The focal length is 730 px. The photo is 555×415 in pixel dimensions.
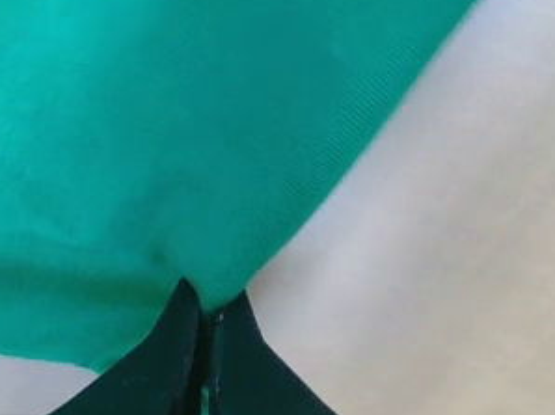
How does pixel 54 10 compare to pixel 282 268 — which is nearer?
pixel 54 10

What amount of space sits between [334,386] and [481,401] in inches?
1.54

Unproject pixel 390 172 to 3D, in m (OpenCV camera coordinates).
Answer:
(0.024, -0.008, 0.161)

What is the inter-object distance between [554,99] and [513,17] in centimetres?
2.1

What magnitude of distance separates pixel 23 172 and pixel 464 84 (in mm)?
93

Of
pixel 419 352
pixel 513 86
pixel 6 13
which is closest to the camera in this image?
pixel 6 13

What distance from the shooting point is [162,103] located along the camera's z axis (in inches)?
5.58

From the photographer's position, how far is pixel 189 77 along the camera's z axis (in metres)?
0.140

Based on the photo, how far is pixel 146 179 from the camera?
146mm

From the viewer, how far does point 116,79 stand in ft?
0.458

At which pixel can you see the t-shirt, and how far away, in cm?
(71, 10), 13.5 cm

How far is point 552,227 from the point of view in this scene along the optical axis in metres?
0.172

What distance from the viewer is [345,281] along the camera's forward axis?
0.553ft

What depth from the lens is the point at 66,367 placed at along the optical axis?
164 mm

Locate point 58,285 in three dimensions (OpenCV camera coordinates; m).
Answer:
(-0.046, 0.016, 0.151)

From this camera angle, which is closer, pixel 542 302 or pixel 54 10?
pixel 54 10

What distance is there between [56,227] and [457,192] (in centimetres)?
8.7

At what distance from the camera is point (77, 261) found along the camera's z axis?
0.150 m
